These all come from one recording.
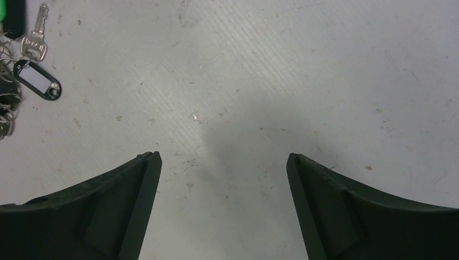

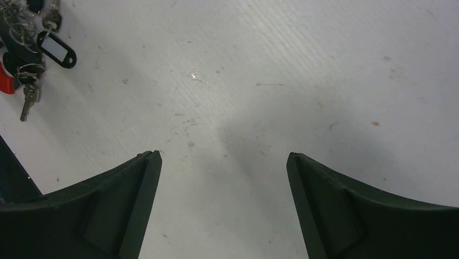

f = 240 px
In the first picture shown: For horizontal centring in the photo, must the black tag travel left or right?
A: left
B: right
B
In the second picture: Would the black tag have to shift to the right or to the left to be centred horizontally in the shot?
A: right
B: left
A
